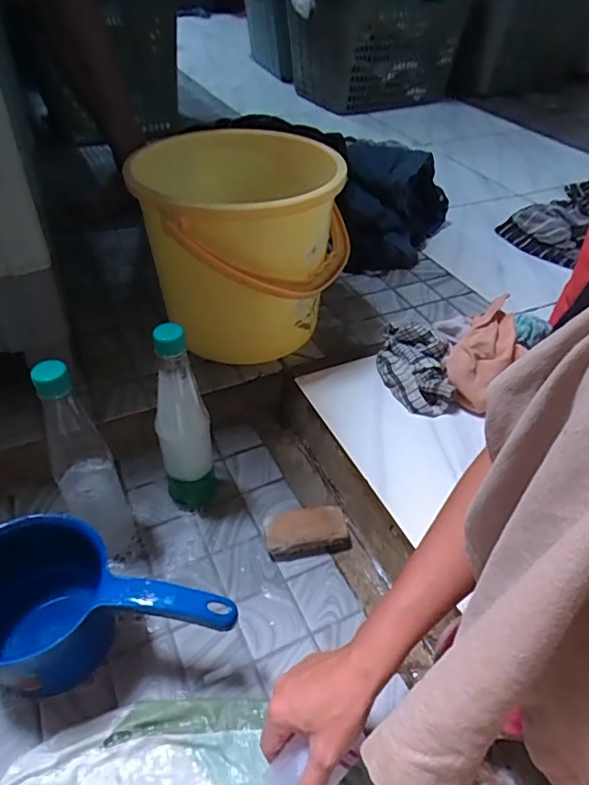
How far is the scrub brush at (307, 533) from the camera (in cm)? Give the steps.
Edge pixels: (264, 537), (347, 525)
Real span across the line of sight ≈ 10.0 cm
Span in pixels = √((347 - 264)² + (537 - 525)²) = 84 px
Focal length ≈ 530 px
Depth = focal length · real span / span in pixels = 530 · 10.0 / 84 = 63.1 cm
